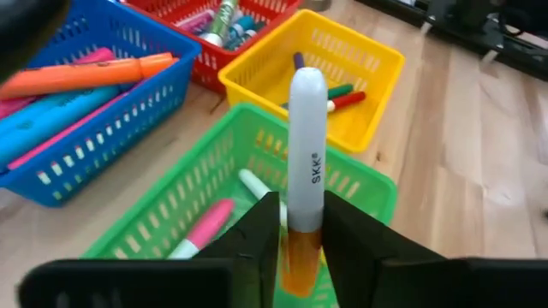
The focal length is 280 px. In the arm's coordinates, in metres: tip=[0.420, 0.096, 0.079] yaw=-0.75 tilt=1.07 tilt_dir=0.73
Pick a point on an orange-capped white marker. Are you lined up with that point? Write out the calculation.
Orange-capped white marker: at (306, 172)
Where the gripper would land if it went straight down: (301, 204)
Gap right in the image ≈ -0.005 m
Gap up in the image ≈ -0.005 m (measured in the arm's xy plane; from this camera angle, the point appears above the landing spot)
Image right, in the arm's axes = (cos(yaw), sin(yaw)) = (cos(-0.75), sin(-0.75)) = (0.732, -0.682)
Image up, in the arm's axes = (-sin(yaw), cos(yaw)) = (0.682, 0.732)
Move = gap right · image right + gap up · image up = -0.005 · (0.732, -0.682) + (-0.005) · (0.682, 0.732) = (-0.007, 0.000) m
New position = tip + move = (0.420, 0.096) + (-0.007, 0.000) = (0.413, 0.096) m
Length of the move = √((-0.007)² + 0.000²) = 0.007 m
Lined up (within 0.02 m)? 0.007 < 0.02, so yes
